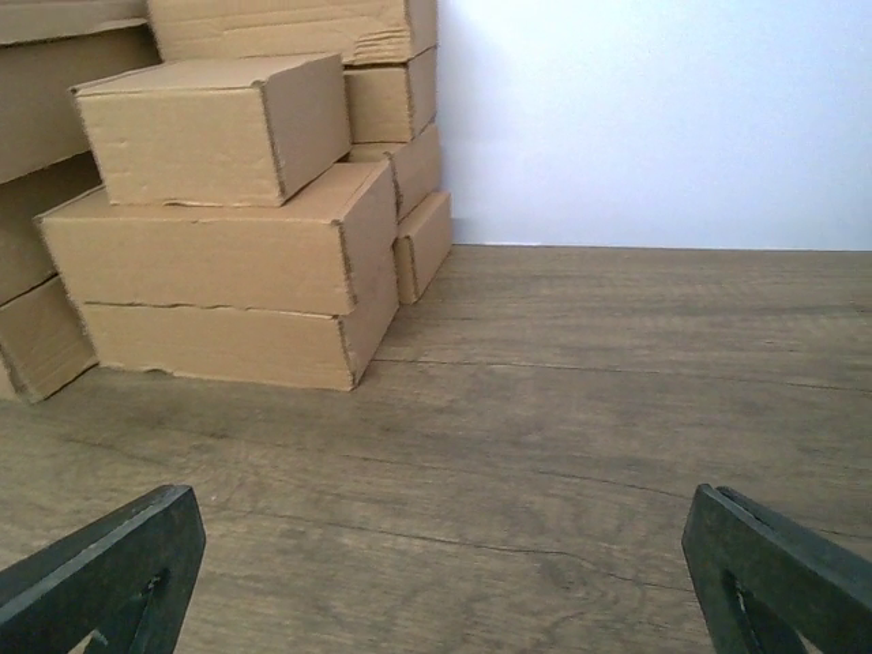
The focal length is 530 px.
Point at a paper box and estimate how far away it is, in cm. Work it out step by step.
Position in the image: (391, 98)
Edge pixels: (391, 67), (391, 142)
Span in the image = 142 - 67 = 75 px
Real span ≈ 4.8 cm
Depth = focal length · real span / span in the image = 530 · 4.8 / 75 = 33.9 cm
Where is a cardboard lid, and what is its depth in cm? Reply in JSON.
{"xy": [29, 21], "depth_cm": 29.0}
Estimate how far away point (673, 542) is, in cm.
21.8
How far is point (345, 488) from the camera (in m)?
0.254
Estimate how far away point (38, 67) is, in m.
0.299
